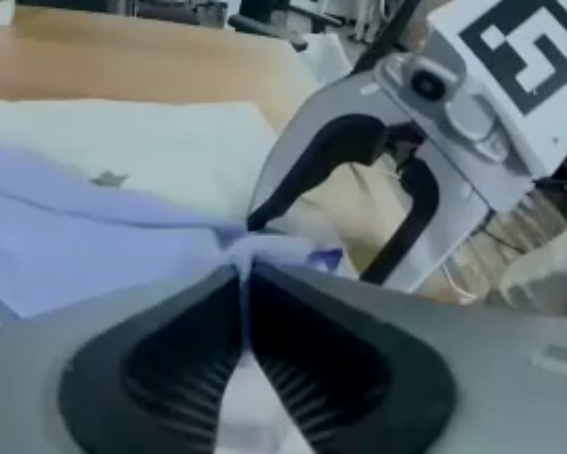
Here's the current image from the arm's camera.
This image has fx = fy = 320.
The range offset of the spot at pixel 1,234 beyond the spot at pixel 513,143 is 2.4 centimeters.
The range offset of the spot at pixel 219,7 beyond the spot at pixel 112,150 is 85.2 centimeters.
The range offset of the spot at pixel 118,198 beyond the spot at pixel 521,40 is 10.3 centimeters.
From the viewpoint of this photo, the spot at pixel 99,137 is 24.9 centimeters away.
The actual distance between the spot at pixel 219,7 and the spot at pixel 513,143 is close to 135.4 centimeters.
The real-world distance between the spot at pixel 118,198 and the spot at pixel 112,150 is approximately 6.1 centimeters.
